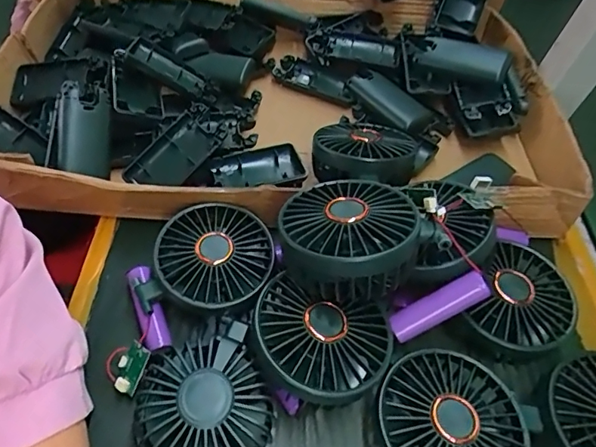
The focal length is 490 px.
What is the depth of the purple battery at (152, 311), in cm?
35.4
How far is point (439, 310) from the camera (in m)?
0.306
